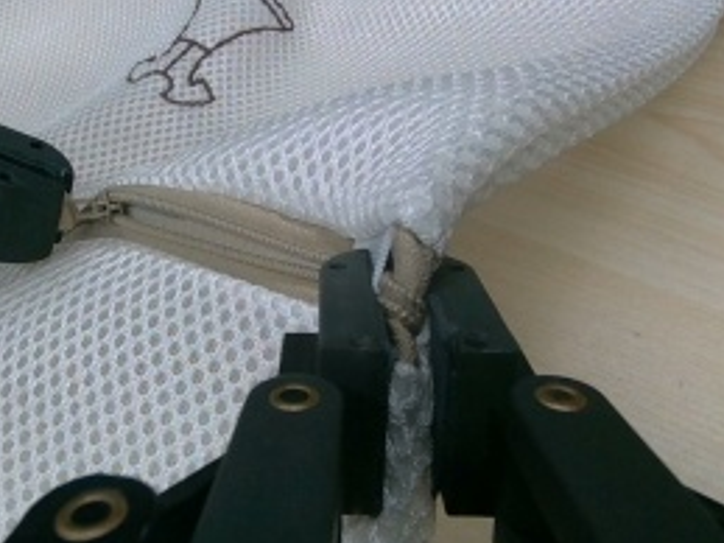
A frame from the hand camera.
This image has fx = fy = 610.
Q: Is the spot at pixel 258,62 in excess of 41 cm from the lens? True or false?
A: False
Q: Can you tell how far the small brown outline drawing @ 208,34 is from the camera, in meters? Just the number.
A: 0.255
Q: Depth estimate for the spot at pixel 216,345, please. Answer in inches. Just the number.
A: 4.6
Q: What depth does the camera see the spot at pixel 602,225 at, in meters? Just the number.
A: 0.206
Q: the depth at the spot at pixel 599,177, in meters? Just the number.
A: 0.215
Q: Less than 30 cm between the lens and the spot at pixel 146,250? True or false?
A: True
